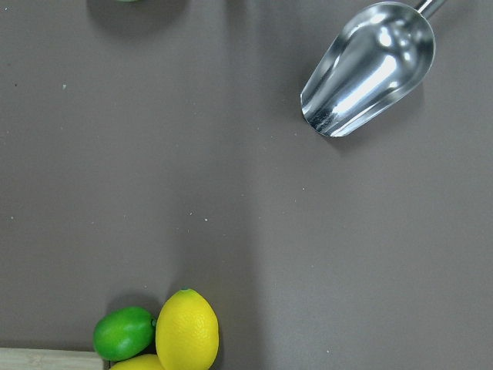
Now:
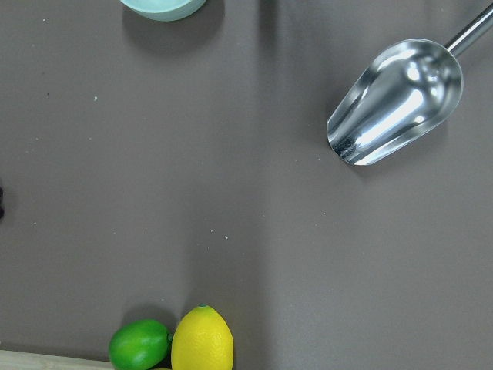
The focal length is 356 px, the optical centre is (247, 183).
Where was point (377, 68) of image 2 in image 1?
[347, 36]
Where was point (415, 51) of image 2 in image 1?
[385, 15]
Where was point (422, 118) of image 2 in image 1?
[397, 83]
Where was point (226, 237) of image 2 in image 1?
[206, 219]
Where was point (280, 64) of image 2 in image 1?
[250, 38]
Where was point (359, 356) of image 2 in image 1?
[346, 329]
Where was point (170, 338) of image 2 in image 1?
[154, 324]
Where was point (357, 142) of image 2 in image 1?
[332, 114]
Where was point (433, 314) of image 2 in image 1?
[418, 282]
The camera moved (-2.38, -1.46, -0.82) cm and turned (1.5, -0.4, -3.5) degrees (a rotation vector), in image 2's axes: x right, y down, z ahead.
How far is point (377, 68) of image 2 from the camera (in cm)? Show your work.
In image 1: (347, 36)
Lens distortion: small
Corrected for the turn = (347, 36) rotated by (-1.5, 0.4, 3.5) degrees = (357, 53)
Parallax in x = 357 - 377 = -20 px
Pixels from centre = 357 - 247 = 110 px
Depth = (focal length * move right - pixels from centre * move ahead) / parallax = (356 * (-2.38) - 110 * (-0.82)) / (-20) = (-847.28 - (-90.2)) / (-20) = -757.08 / (-20) = 37.9 cm
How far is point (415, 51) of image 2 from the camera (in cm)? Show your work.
In image 1: (385, 15)
Lens distortion: small
Corrected for the turn = (385, 15) rotated by (-1.5, 0.4, 3.5) degrees = (396, 34)
Parallax in x = 396 - 415 = -19 px
Pixels from centre = 396 - 247 = 149 px
Depth = (focal length * move right - pixels from centre * move ahead) / parallax = (356 * (-2.38) - 149 * (-0.82)) / (-19) = (-847.28 - (-122.18)) / (-19) = -725.1 / (-19) = 38.2 cm
